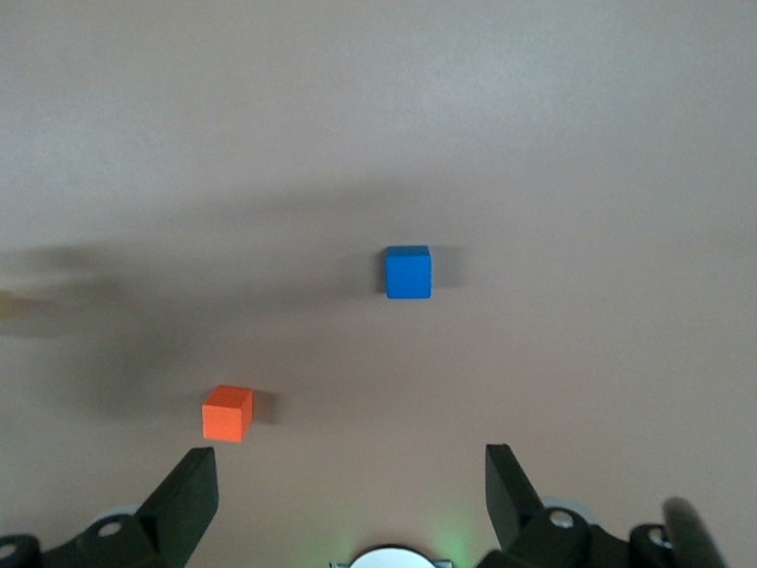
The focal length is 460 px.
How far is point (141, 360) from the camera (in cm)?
60.7
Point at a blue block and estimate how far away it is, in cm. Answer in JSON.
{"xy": [408, 263], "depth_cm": 50.0}
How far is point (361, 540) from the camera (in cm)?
68.6
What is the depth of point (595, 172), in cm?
50.3
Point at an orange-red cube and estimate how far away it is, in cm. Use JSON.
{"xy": [227, 411], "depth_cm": 56.9}
